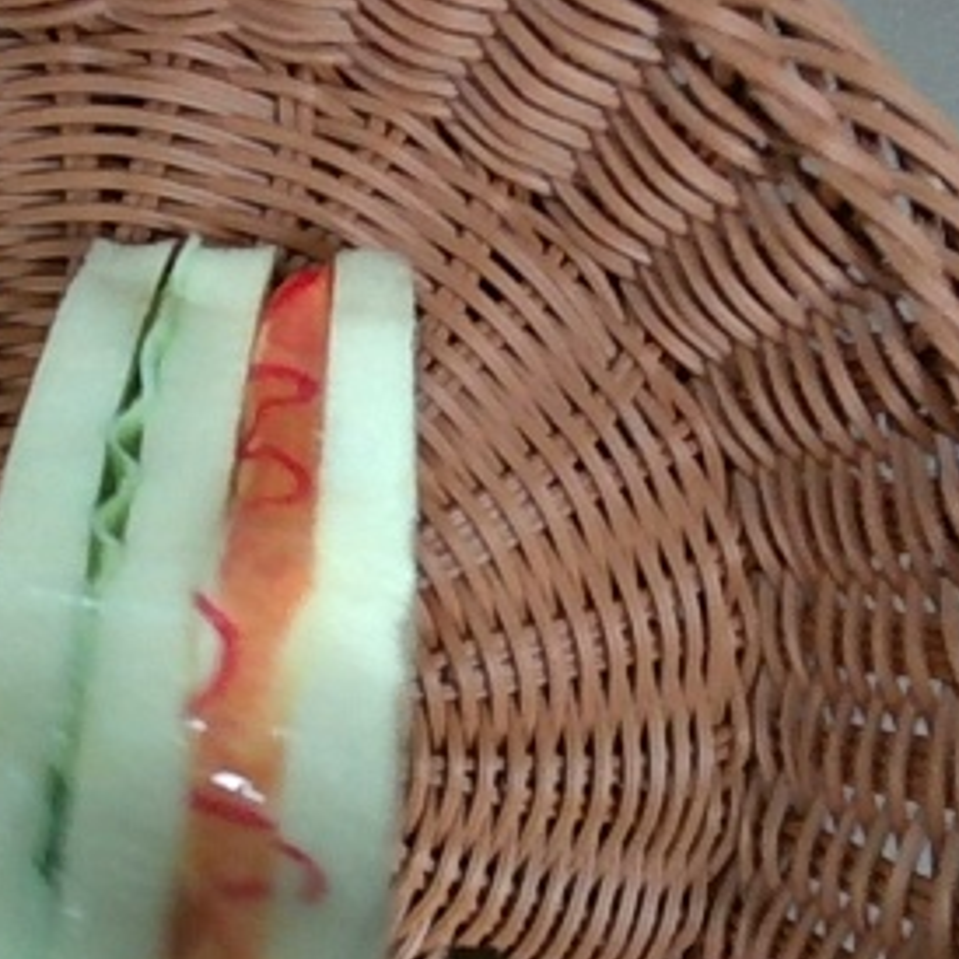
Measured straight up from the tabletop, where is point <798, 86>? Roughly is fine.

approx. 2in

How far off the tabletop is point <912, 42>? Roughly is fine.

approx. 0in

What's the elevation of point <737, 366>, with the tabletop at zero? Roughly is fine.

approx. 1in

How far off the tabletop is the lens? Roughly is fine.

approx. 9in

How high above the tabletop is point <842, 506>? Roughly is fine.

approx. 1in

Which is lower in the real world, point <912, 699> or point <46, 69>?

point <46, 69>

